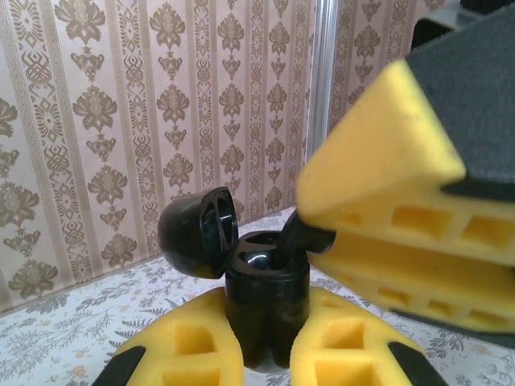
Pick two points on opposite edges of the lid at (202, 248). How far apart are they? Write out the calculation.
Physical size ≈ 2.1 cm
Edge pixels: (189, 196), (210, 277)
Size in pixels = √((210 − 189)² + (277 − 196)²) = 84 px
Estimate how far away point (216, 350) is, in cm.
6.0
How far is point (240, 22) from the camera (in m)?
0.66
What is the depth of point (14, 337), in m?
0.44
